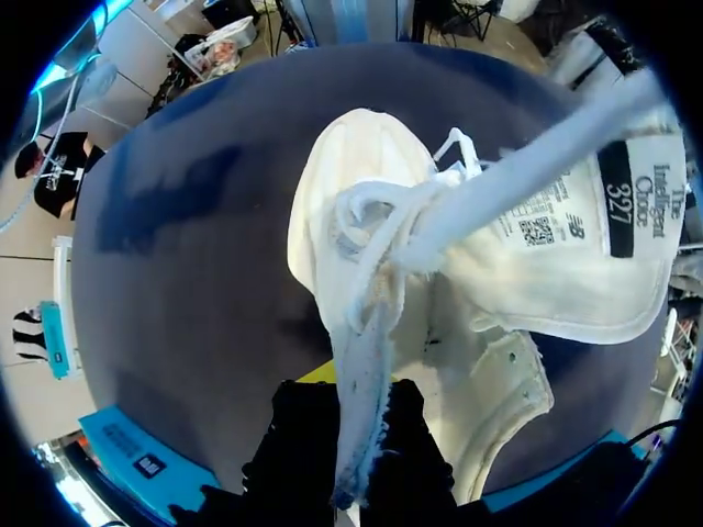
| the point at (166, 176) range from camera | 0.234 meters. |
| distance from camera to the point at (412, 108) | 0.194 meters. |
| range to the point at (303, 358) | 0.201 meters. |
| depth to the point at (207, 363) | 0.216 meters. |
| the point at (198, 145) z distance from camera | 0.228 meters. |
